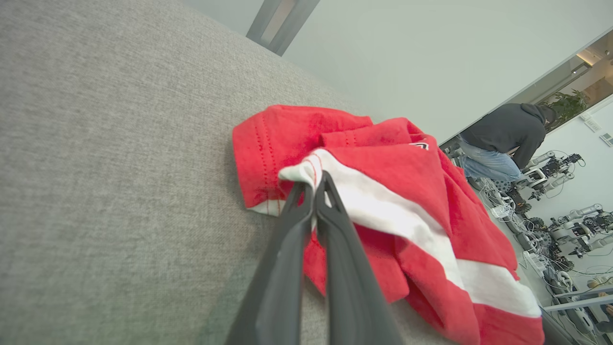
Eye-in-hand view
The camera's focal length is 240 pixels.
how far past the surface at (383,130) is the person at (507,134), depth-wise
=> Around 1664 mm.
distance the surface at (514,134) and the person at (507,134)
=> Around 50 mm.
Which of the surface at (92,102) and the surface at (436,320) is the camera farther from?
=> The surface at (436,320).
How far is the surface at (284,135) from where the picture was taken?
=> Around 124 mm.
Find the depth of the surface at (173,89).
=> Around 134 mm.
Which is farther out, the surface at (485,79) or the surface at (514,134)?
=> The surface at (514,134).
How far is it from the surface at (485,79) over to the surface at (436,320)?
=> Around 984 mm.
